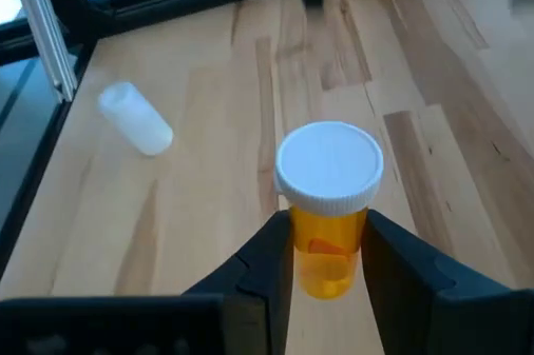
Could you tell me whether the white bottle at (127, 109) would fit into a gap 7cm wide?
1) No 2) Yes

2

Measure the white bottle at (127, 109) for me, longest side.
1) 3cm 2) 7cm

2

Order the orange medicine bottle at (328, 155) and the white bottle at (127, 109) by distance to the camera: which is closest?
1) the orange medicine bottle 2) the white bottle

1

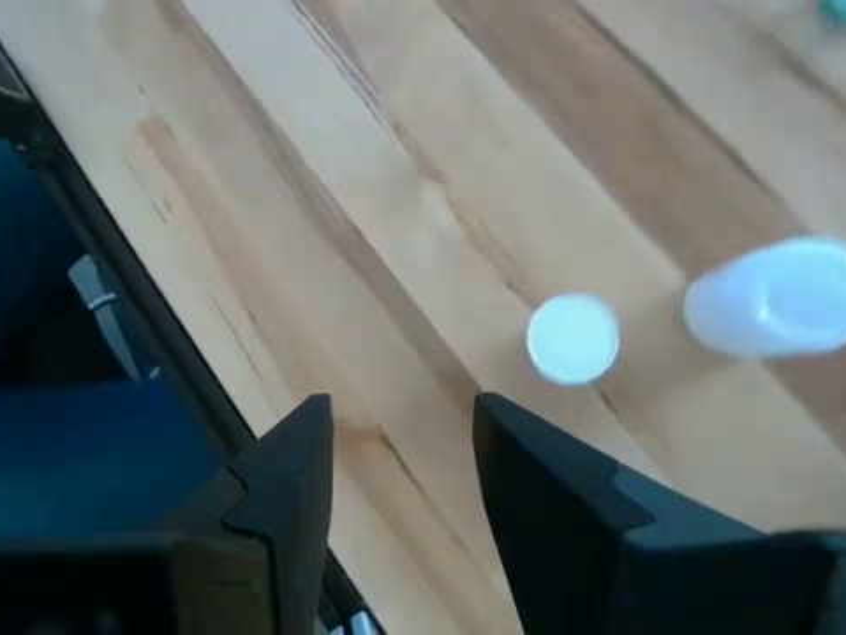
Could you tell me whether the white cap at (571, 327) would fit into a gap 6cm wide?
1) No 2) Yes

2

